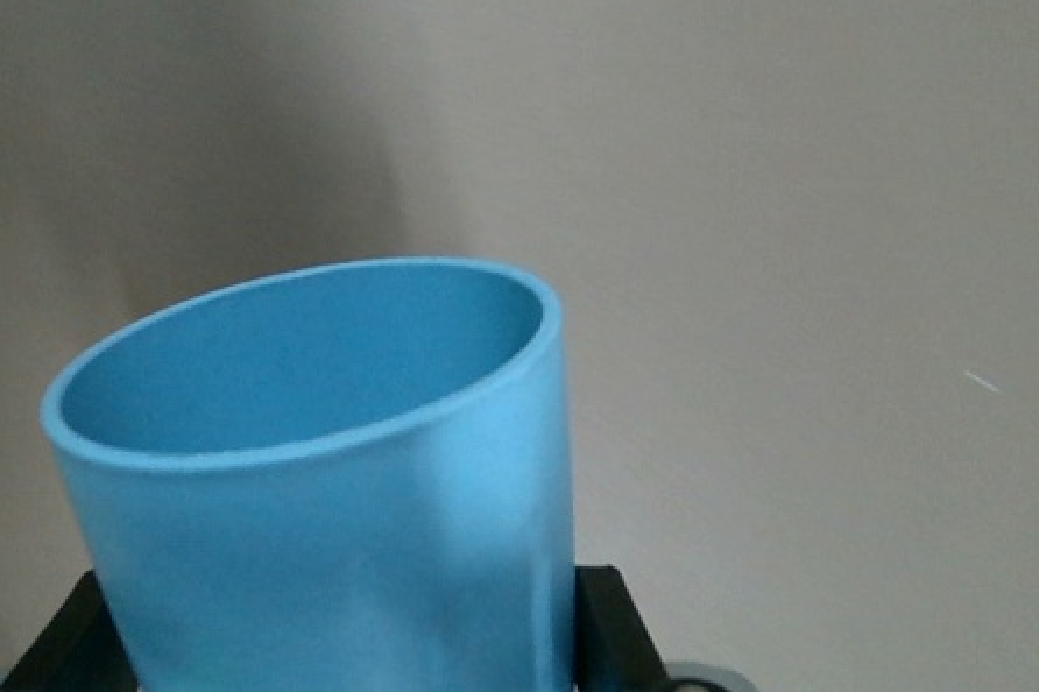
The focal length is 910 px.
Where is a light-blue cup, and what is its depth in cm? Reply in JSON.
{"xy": [313, 460], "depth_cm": 10.8}
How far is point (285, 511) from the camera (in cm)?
11.0
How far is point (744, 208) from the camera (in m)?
0.238
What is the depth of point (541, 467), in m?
0.130
